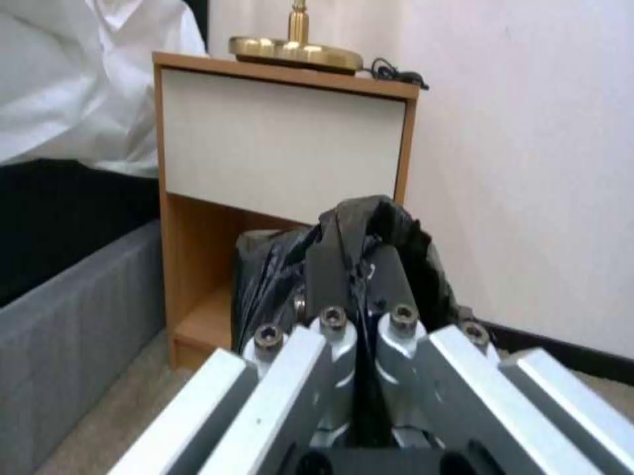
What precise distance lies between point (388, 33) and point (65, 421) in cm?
79.2

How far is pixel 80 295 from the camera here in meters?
0.48

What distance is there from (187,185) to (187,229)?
4.12 inches

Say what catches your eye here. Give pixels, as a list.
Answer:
- black bag (396, 228)

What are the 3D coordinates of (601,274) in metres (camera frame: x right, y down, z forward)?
(0.627, 0.062, 0.699)

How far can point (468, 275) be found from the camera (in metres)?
0.78

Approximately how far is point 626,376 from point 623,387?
0.02 m

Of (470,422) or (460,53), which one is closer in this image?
(470,422)

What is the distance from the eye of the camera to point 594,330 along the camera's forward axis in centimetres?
73.1

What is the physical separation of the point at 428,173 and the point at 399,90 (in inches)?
14.87

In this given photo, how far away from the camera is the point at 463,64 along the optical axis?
67.4 centimetres

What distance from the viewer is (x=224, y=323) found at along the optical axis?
0.66 metres

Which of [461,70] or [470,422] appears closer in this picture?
[470,422]

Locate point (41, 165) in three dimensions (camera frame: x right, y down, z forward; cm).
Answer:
(-37.6, -7.4, 43.4)

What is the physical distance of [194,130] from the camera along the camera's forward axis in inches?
19.54

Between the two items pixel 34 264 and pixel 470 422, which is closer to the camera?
pixel 470 422

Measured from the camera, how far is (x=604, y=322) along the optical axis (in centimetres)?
72.0

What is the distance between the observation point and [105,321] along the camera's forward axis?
21.06 inches
